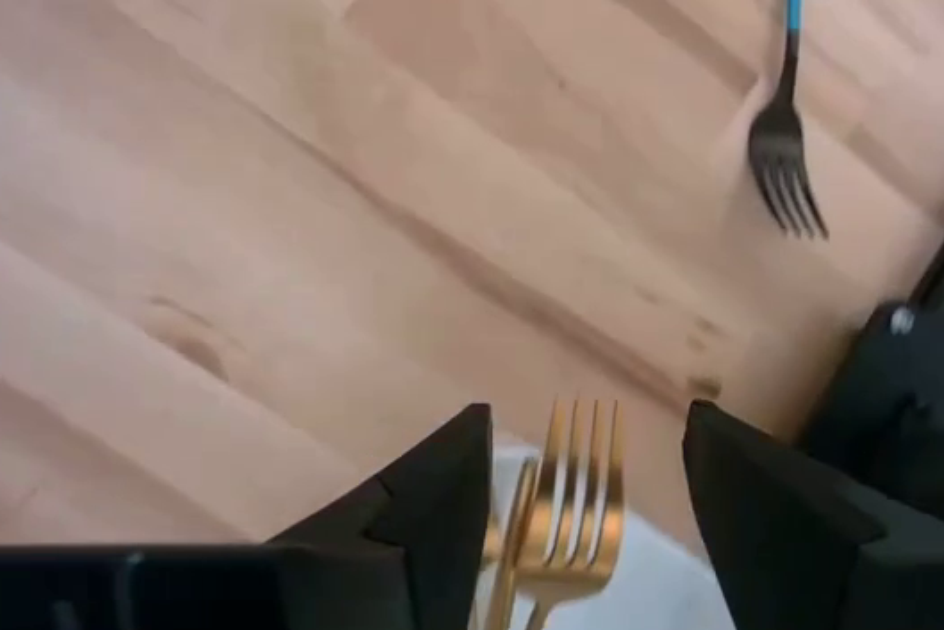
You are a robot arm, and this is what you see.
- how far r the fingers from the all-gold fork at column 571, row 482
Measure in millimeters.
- 55 millimeters
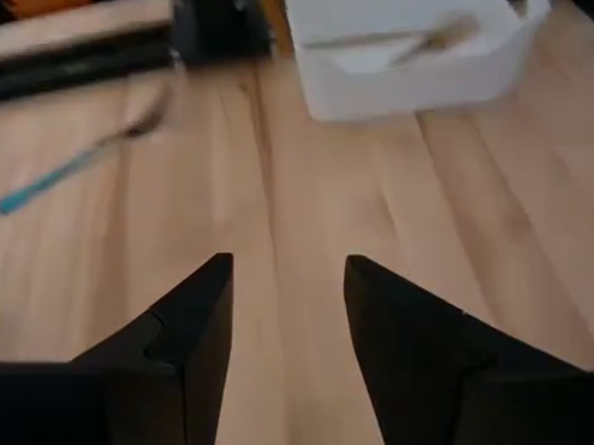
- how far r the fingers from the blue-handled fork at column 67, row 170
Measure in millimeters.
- 391 millimeters
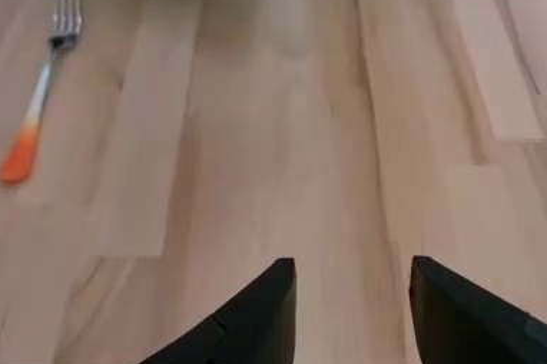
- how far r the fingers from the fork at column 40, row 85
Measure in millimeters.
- 310 millimeters
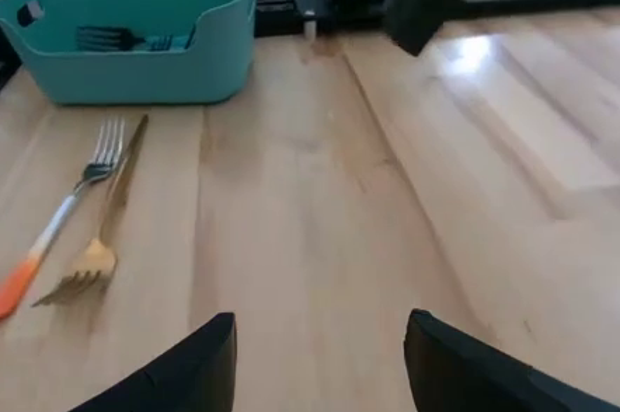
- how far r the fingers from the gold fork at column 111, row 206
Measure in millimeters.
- 225 millimeters
